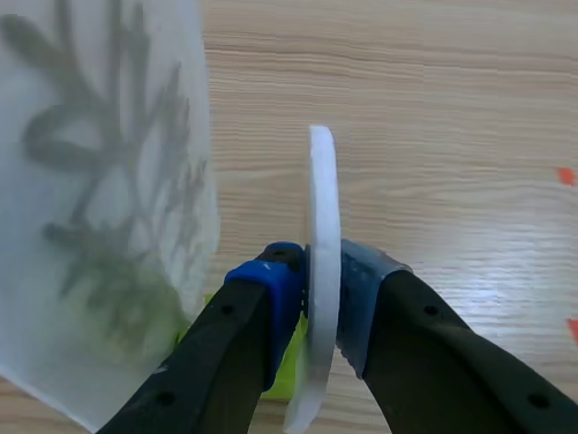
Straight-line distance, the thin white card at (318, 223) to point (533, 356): 122 millimeters.
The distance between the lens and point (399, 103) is 255 millimeters.
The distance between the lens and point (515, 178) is 233 millimeters.
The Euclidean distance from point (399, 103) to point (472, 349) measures 187 millimeters.
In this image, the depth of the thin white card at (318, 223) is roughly 117 millimeters.
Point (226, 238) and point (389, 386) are 99 millimeters apart.
